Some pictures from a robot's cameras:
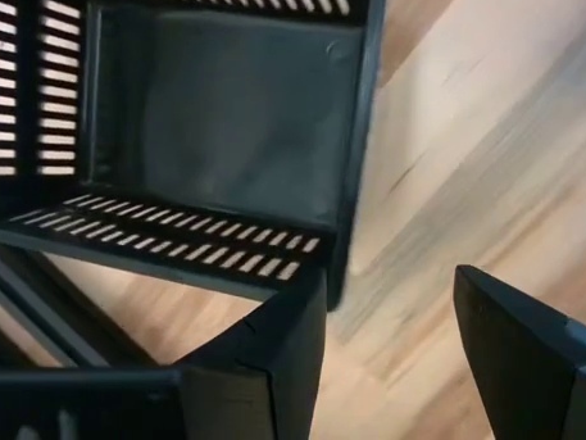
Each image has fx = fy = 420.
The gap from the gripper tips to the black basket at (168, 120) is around 14 centimeters.
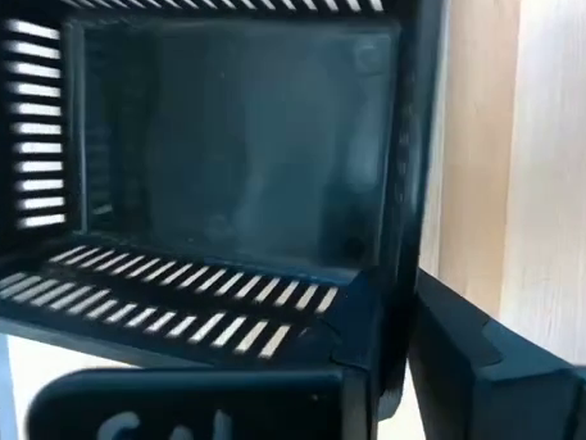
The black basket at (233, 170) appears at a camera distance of 19 centimeters.
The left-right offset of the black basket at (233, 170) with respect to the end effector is 6 centimeters to the left.
